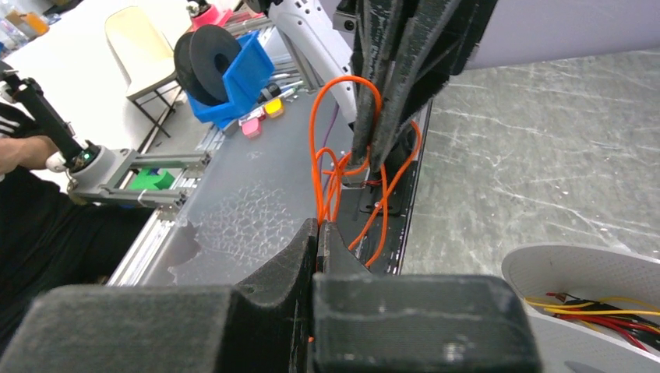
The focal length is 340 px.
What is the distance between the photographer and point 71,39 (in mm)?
2235

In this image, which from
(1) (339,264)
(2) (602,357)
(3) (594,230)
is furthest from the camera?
(3) (594,230)

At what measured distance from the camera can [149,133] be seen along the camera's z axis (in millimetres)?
2700

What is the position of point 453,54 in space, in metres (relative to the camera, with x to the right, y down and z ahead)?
(0.060, -0.064, 0.163)

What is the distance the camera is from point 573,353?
0.815ft

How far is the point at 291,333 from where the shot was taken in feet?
0.172

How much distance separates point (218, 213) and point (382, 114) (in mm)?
627

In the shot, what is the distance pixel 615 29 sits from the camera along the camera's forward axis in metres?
0.577

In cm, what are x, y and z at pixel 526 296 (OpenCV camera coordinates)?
(20.0, 11.2, 34.0)

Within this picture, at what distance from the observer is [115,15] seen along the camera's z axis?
95.69 inches

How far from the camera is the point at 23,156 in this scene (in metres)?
0.842

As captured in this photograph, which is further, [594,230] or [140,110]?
[140,110]

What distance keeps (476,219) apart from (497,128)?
7.52 inches

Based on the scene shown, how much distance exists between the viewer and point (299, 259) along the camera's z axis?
9.4 centimetres

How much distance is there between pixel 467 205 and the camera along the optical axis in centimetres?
51.2

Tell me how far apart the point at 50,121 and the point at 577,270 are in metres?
1.050

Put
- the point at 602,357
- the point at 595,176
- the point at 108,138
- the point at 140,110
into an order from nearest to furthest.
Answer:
1. the point at 602,357
2. the point at 595,176
3. the point at 108,138
4. the point at 140,110

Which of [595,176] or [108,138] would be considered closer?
[595,176]

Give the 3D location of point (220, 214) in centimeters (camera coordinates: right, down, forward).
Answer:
(-22.4, 5.8, 69.8)

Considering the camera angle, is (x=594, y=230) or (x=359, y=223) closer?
(x=594, y=230)

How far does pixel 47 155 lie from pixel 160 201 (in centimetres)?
38.3

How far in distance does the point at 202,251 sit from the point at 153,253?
0.433 ft

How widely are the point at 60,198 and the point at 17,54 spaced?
5.586 feet
